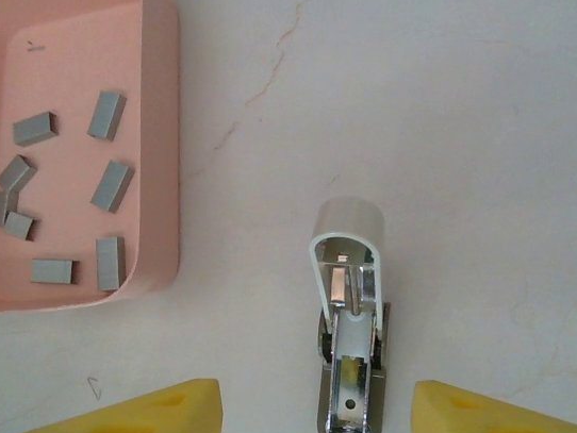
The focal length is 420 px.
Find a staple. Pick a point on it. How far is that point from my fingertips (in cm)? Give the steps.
Where the fingertips would meet: at (316, 400), depth: about 9.4 cm
Staple: at (111, 104), depth: about 22.6 cm
Forward = object depth - fingertip depth = 22.6 - 9.4 = 13.2 cm
Right of the fingertips: about -11.0 cm
Down from the fingertips: about -11.3 cm
Straight-line distance = sqrt(forward^2 + right^2 + down^2) = sqrt(13.2^2 + (-11.0)^2 + (-11.3)^2) = 20.6 cm
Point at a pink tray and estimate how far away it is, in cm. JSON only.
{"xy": [47, 51], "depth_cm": 24.6}
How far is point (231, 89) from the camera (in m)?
0.22
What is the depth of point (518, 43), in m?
0.19
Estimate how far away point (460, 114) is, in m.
0.19
